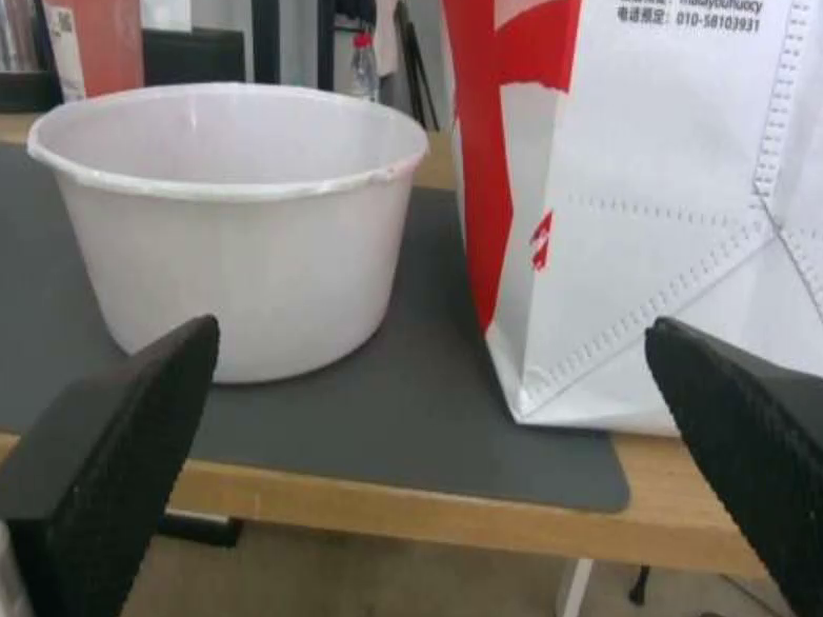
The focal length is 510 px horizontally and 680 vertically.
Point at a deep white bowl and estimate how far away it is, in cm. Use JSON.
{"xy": [231, 215], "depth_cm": 26.4}
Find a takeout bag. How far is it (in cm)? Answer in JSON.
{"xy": [682, 186], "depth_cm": 27.1}
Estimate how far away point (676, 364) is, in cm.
11.3
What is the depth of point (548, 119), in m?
0.271
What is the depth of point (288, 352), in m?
0.318
